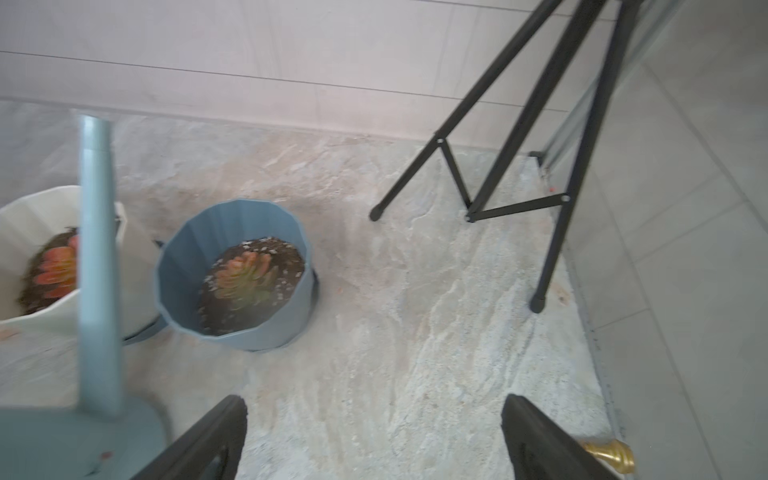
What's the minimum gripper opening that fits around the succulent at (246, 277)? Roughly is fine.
7 cm
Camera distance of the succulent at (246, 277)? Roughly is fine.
29 cm
